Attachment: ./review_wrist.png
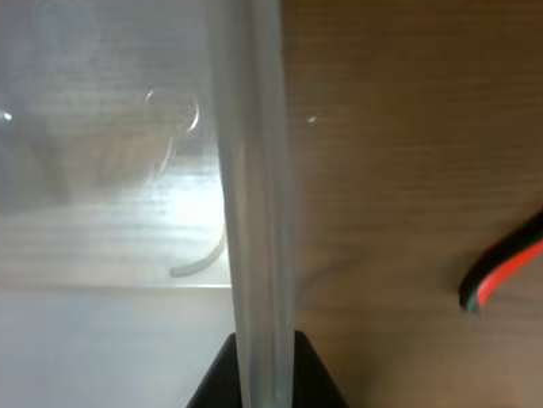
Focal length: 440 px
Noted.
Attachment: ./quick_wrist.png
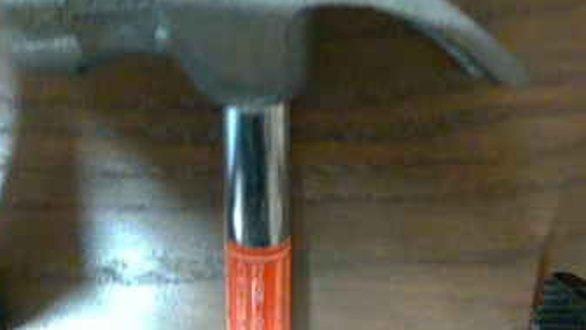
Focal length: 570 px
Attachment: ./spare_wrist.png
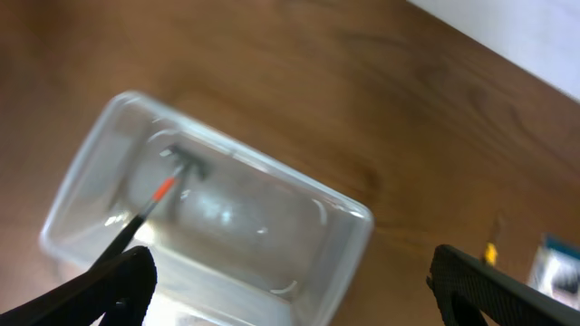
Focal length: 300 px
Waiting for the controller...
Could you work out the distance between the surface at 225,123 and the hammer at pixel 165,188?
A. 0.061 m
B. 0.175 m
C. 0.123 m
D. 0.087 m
C
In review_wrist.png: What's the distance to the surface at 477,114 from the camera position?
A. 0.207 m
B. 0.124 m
A
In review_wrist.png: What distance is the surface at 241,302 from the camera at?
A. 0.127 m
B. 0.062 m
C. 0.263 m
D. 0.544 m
C
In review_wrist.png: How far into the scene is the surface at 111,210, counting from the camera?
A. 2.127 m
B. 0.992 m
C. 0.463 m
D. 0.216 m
D
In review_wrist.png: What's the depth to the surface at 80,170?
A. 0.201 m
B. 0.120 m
A
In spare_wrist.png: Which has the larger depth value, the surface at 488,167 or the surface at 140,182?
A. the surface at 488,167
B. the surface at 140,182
A
